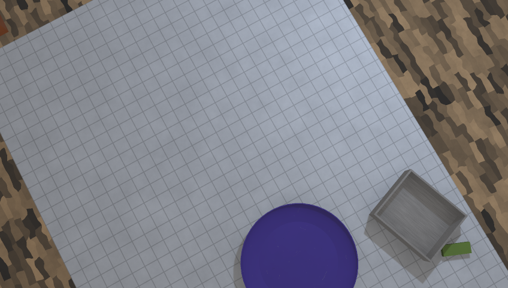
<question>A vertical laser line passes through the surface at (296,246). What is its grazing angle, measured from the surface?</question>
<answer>90 deg.</answer>
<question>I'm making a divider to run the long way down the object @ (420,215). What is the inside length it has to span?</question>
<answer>14.3 cm.</answer>
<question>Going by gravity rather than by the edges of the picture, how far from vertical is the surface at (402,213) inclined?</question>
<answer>90 deg.</answer>
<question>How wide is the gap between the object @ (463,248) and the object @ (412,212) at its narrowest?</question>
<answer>0.7 cm.</answer>
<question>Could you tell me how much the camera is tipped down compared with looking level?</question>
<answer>82 deg.</answer>
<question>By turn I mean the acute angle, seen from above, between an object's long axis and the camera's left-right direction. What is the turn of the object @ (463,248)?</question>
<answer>7 deg.</answer>
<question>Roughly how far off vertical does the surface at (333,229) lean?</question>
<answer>68 deg.</answer>
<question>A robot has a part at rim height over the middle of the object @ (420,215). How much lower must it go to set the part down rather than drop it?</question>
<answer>4.5 cm.</answer>
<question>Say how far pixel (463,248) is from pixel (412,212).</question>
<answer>12.8 cm.</answer>
